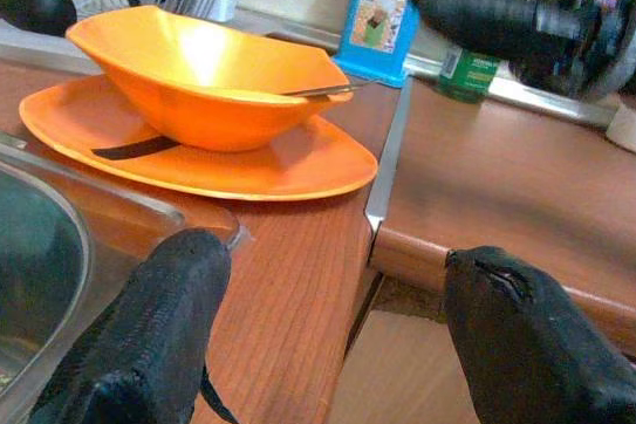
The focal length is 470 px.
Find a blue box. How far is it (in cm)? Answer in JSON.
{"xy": [383, 18], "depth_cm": 61.8}
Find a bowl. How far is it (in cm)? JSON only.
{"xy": [230, 110], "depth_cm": 26.1}
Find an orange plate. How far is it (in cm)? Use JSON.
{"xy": [313, 163], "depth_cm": 33.9}
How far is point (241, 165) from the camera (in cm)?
31.2
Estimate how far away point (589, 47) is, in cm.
23.5
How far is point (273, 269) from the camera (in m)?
0.24
